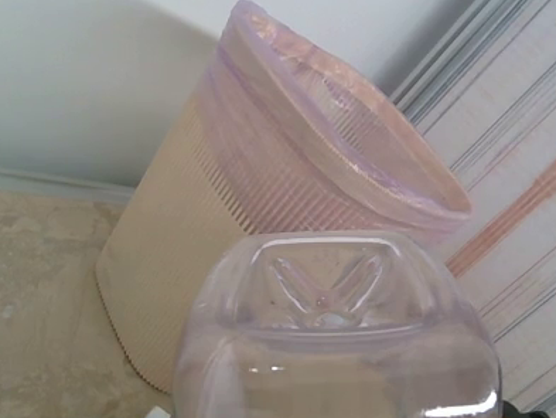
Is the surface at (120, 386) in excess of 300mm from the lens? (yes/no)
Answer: Yes.
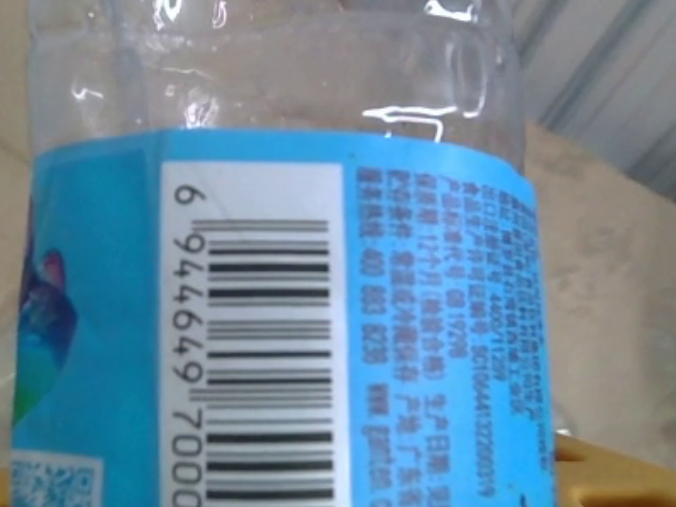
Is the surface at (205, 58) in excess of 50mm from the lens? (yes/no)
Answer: Yes.
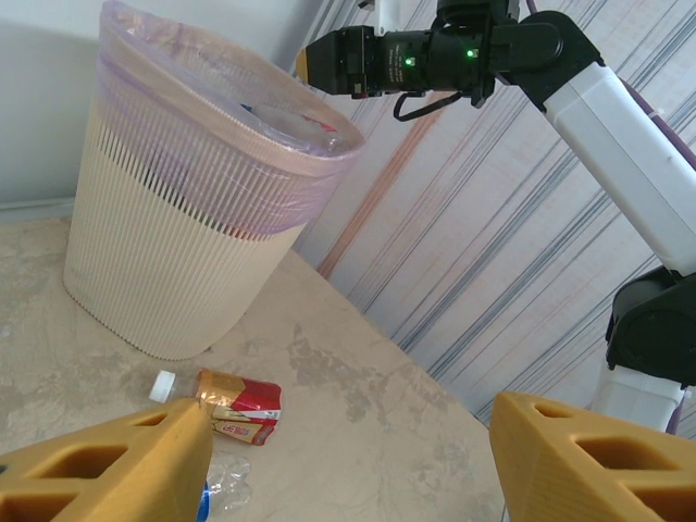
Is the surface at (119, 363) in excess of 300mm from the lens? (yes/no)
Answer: Yes.
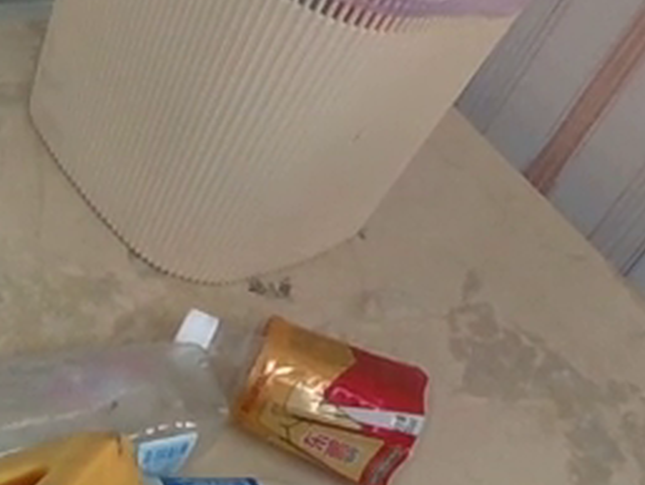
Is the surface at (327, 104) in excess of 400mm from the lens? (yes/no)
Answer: Yes.
